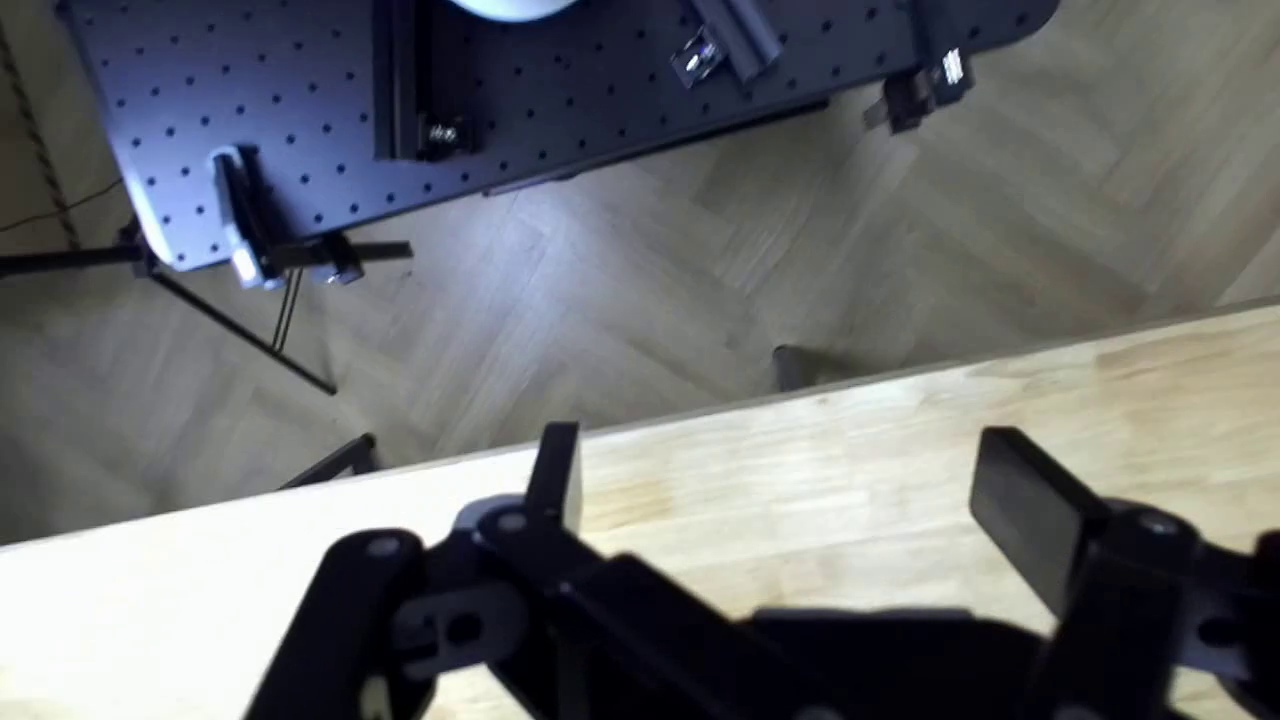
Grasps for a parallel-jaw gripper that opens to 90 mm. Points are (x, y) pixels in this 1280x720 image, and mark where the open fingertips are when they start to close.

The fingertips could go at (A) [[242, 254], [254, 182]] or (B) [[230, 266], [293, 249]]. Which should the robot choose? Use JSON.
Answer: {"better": "B", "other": "finger_hits_object"}

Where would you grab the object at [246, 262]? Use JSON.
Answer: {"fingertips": [[214, 232], [294, 226]]}

